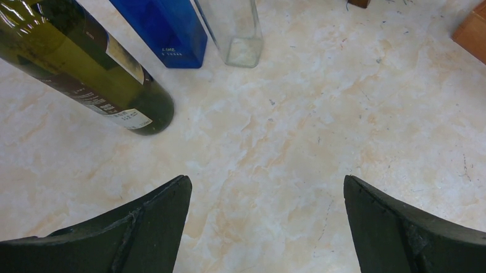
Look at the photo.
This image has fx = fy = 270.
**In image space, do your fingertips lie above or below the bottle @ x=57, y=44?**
below

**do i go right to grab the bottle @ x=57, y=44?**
no

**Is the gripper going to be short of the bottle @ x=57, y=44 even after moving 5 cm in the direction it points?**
yes

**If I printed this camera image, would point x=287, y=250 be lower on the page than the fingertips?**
yes

